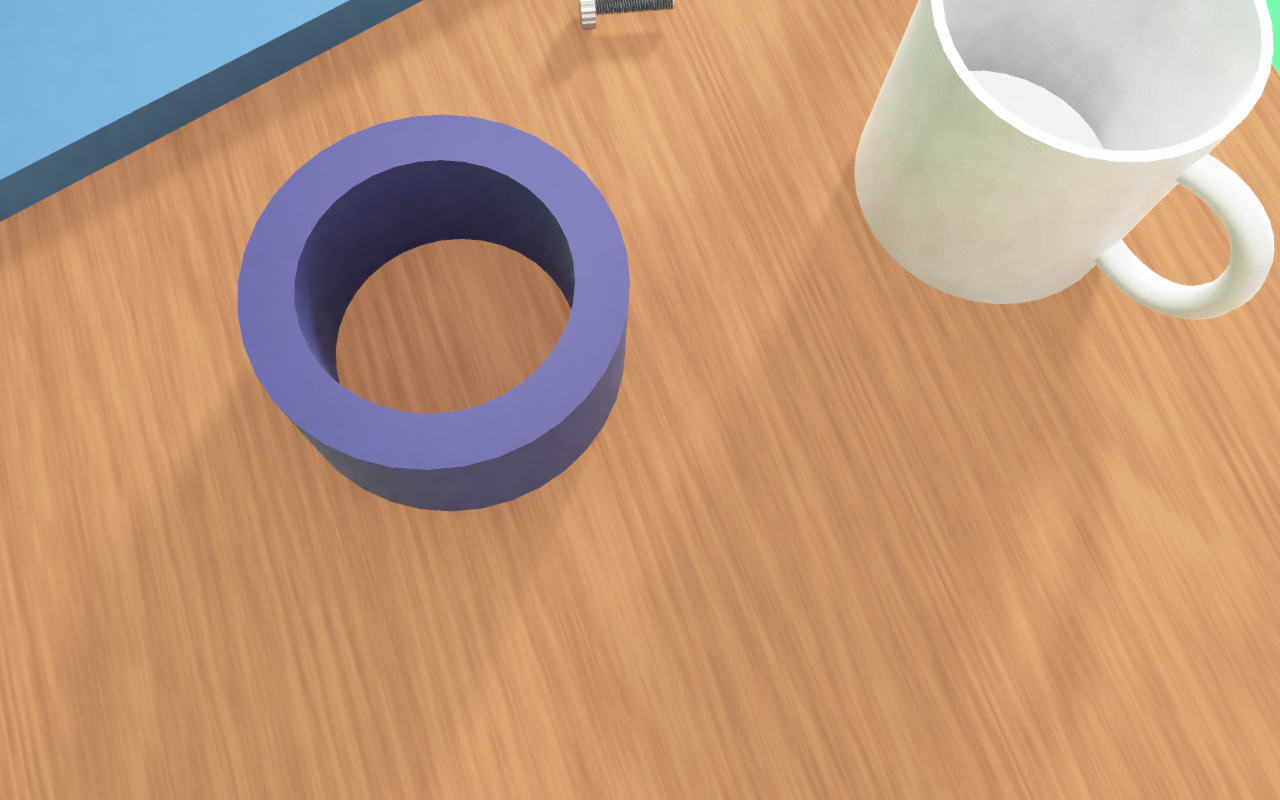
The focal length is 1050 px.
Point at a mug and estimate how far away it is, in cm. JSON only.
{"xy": [1041, 191], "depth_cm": 28.0}
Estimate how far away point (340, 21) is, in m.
0.357
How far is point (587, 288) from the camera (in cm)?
28.7
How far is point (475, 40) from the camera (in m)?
0.369
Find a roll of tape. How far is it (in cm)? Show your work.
Location: (398, 213)
Endpoints: (418, 508), (446, 115)
Size in the image = sqrt((446 - 418)^2 + (508 - 115)^2) = 394 px
Actual size ≈ 11.4 cm
Depth = focal length * actual size / size in the image = 1050 * 11.4 / 394 = 30.4 cm
